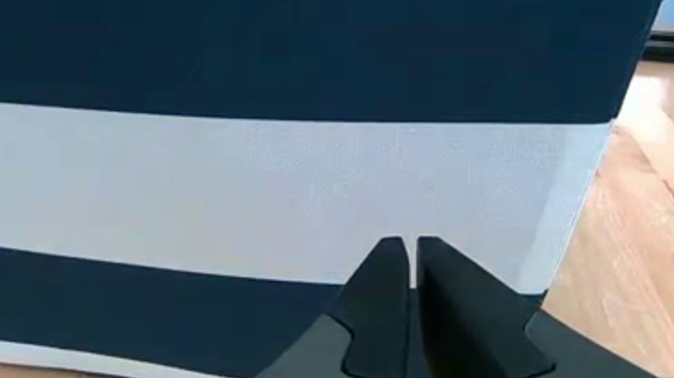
range to the surface at [386, 177] ... 17cm
the surface at [58, 222] depth ... 20cm
the surface at [458, 242] distance from viewpoint ... 18cm
viewer distance to the surface at [629, 108] ... 56cm
straight-line distance the surface at [629, 108] to the surface at [181, 202] ... 52cm
the surface at [181, 202] observed depth ... 18cm
camera depth of the surface at [537, 249] ... 18cm
distance the surface at [386, 177] to the surface at [58, 222] ... 11cm
